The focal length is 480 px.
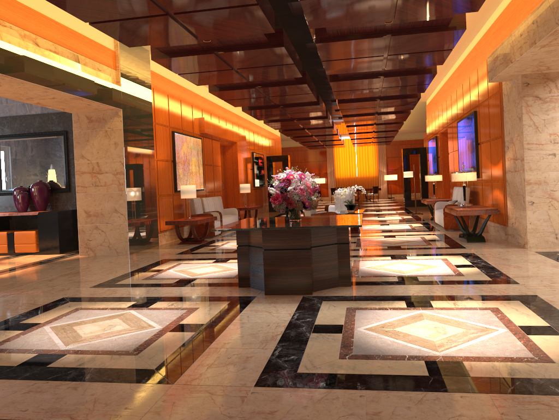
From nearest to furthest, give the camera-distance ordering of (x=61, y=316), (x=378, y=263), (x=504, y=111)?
(x=61, y=316), (x=378, y=263), (x=504, y=111)

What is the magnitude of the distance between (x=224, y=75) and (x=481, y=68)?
5211mm

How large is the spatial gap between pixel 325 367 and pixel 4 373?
216cm

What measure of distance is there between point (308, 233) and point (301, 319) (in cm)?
112

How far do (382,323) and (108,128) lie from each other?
22.8 feet

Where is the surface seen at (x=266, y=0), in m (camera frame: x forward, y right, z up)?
(6.14, -0.16, 2.40)

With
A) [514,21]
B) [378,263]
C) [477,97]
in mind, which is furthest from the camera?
[477,97]

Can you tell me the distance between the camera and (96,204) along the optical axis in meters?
9.22

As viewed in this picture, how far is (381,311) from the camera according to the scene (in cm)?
438

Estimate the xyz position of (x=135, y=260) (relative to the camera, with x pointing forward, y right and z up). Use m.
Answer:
(8.34, -2.48, -1.20)

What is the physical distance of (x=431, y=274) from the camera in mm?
5941

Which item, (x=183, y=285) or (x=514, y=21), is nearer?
(x=183, y=285)

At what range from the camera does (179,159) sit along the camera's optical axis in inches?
465

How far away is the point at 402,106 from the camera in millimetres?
13913

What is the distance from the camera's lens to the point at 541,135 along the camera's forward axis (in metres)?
7.53

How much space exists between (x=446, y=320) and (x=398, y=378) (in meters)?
1.32

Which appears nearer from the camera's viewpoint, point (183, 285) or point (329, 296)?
point (329, 296)

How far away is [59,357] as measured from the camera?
354 cm

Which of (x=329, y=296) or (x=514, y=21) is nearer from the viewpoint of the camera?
(x=329, y=296)

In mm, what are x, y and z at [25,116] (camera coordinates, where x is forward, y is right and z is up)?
(10622, -5568, 1619)

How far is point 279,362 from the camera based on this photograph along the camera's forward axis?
3.24 metres

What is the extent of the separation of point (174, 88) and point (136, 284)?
6.83 meters

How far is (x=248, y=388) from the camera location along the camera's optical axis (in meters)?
2.85
